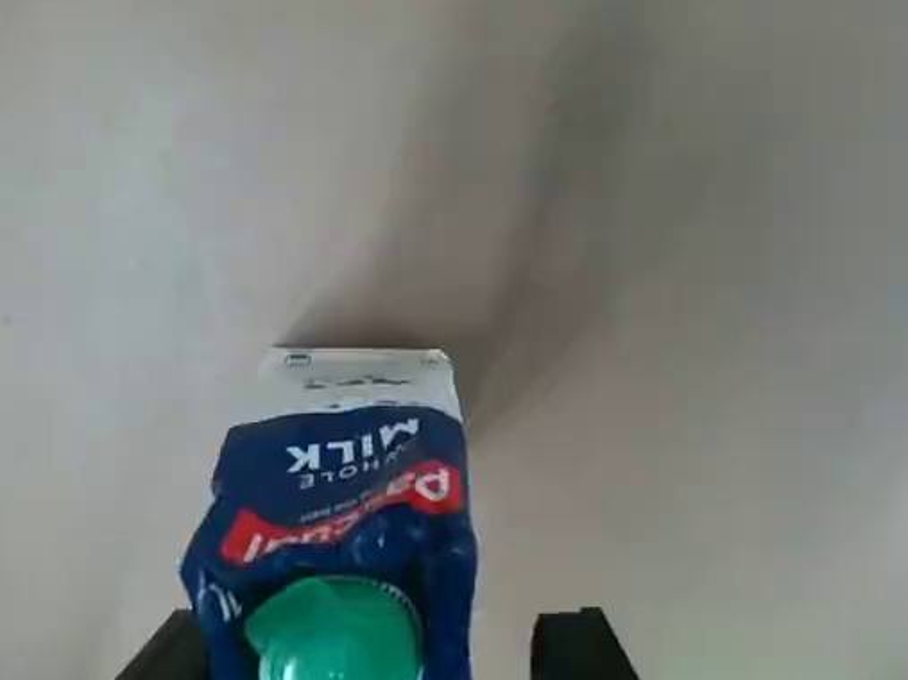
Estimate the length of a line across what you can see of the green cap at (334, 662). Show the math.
Physical span ≈ 3.0 cm
Edge pixels: (260, 662), (419, 662)
Span in the image = 419 - 260 = 159 px
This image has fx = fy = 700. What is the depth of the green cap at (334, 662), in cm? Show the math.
Distance from the camera = focal length * physical span / span in the image = 700 * 3.0 / 159 = 13.2 cm
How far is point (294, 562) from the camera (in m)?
0.135
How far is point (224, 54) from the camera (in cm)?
26.2
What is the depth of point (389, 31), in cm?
26.4
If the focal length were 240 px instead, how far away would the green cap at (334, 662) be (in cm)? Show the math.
Distance from the camera = focal length * physical span / span in the image = 240 * 3.0 / 159 = 4.5 cm
